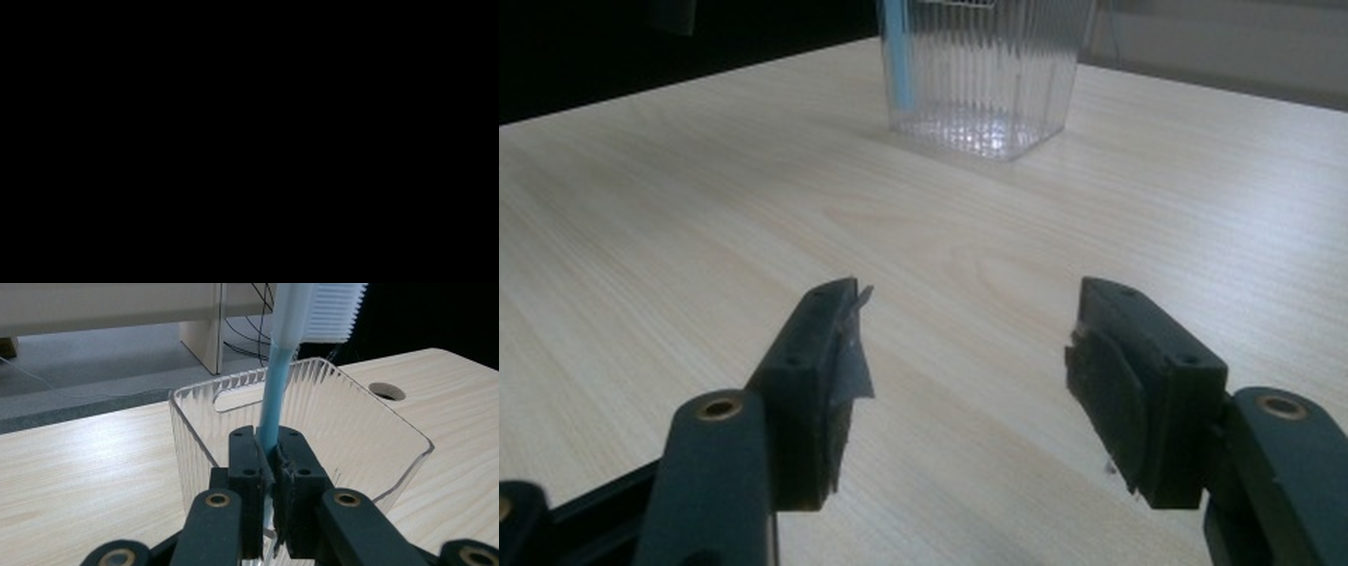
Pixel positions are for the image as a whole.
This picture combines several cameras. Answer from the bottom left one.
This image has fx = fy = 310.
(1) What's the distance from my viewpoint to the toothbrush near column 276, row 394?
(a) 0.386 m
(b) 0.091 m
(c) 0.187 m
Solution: (b) 0.091 m
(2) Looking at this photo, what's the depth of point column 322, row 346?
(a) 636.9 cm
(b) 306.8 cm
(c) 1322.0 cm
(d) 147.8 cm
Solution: (d) 147.8 cm
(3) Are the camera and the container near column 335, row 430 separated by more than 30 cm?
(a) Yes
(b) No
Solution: (b) No
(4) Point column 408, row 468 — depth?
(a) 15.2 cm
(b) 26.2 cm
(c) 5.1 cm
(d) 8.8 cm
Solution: (a) 15.2 cm
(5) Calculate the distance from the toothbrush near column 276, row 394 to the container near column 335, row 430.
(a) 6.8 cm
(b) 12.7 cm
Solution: (b) 12.7 cm
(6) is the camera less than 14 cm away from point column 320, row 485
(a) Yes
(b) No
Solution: (a) Yes
